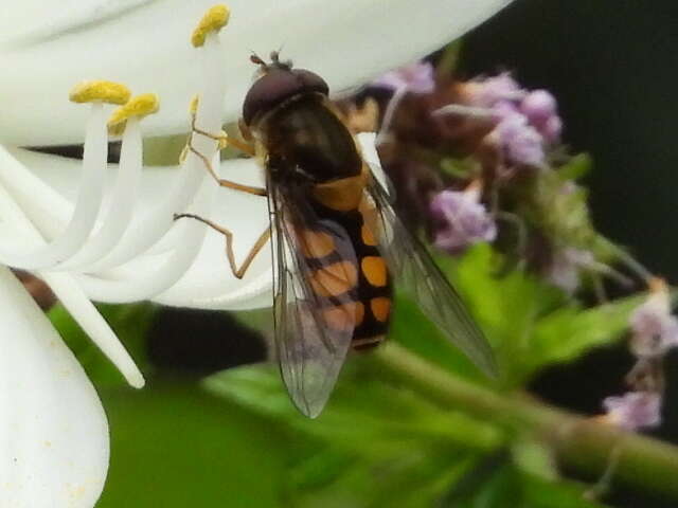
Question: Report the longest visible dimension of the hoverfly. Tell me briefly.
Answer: 1.0 centimeters or so.

